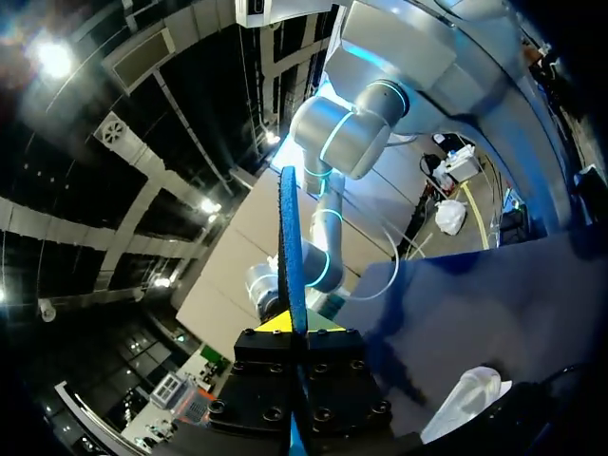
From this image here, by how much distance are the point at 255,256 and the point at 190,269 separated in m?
7.130

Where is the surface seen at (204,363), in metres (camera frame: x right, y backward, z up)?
(-3.917, -6.124, -5.245)

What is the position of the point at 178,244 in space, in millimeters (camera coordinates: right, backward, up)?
(-4906, -6862, -464)

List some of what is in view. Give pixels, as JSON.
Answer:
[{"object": "desk", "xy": [494, 294]}, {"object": "insole", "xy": [291, 237]}, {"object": "sneaker", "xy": [466, 403]}]

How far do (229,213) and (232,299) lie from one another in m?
6.224

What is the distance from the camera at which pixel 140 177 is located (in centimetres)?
391.5

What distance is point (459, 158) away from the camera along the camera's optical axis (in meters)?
1.614

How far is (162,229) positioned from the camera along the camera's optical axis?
5805 mm

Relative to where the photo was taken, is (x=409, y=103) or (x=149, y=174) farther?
(x=149, y=174)

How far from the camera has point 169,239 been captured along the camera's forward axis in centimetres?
625.4

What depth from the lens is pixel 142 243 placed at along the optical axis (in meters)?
5.163

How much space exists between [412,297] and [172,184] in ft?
21.490

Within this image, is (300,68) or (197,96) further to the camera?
(300,68)

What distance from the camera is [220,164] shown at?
21.690ft

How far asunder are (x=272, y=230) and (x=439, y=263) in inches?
71.95

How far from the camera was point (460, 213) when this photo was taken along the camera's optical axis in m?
1.419

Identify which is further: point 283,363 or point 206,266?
point 206,266

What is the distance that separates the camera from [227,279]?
2217mm
